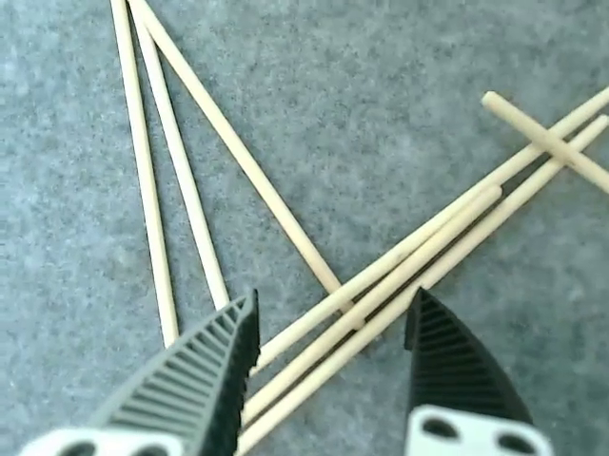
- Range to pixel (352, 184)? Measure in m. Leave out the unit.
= 0.14
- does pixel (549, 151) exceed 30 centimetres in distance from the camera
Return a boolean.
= False
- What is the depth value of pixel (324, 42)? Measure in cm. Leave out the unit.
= 14
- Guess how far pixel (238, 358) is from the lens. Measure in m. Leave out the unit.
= 0.10
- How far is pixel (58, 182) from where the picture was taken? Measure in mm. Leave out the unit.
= 143
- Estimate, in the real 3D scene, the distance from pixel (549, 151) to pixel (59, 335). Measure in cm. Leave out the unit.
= 17
